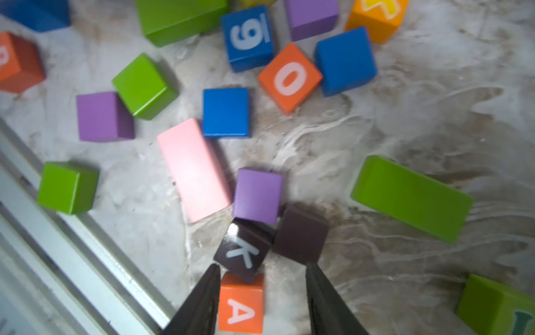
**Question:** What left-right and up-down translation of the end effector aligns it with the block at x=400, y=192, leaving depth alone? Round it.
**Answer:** right: 8 cm and up: 3 cm

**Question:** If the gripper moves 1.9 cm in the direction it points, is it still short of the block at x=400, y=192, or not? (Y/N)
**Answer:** Y

